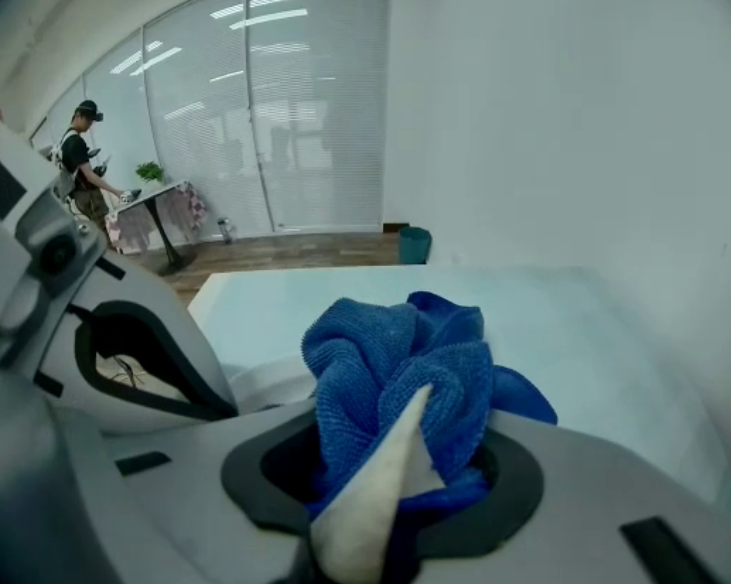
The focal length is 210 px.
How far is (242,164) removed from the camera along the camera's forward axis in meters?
1.677

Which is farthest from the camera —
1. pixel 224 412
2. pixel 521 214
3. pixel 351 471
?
pixel 521 214

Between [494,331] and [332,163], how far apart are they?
1.943 meters

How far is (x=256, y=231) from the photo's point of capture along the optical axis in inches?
83.57

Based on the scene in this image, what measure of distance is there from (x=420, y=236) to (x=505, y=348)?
1.472m

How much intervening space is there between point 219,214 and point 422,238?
2.073 metres

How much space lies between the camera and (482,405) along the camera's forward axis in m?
0.067

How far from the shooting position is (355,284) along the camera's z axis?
230 millimetres

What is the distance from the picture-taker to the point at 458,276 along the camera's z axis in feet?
0.796

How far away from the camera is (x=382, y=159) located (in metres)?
1.648

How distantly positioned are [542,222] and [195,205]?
271.3 centimetres

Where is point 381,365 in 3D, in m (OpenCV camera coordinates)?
(0.007, 0.034, 0.095)

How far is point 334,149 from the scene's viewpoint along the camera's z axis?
161.0 cm

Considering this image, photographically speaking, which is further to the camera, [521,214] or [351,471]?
[521,214]

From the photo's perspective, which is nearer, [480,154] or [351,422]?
[351,422]

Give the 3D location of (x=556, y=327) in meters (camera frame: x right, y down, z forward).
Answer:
(0.208, 0.040, 0.182)

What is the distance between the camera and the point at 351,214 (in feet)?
6.581

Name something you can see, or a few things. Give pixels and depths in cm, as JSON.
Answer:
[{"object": "blue cloth", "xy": [400, 349], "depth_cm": 10.0}]
